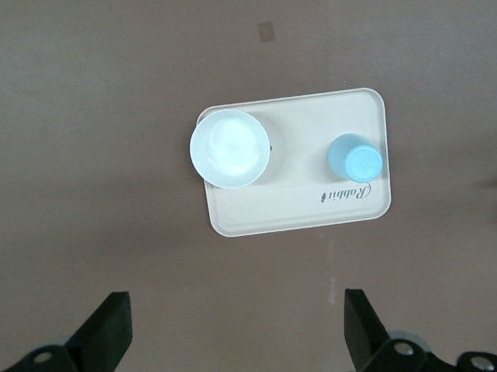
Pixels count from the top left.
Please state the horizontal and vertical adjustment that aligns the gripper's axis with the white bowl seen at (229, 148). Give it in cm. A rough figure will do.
The alignment correction needed for the white bowl seen at (229, 148) in the tool frame is 4 cm left and 4 cm up.
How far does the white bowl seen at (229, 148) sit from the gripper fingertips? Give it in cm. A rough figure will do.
The gap is 42 cm.
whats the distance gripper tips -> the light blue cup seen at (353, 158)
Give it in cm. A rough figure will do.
About 38 cm from the light blue cup seen at (353, 158).
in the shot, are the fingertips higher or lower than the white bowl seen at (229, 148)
The fingertips are lower in the shot.
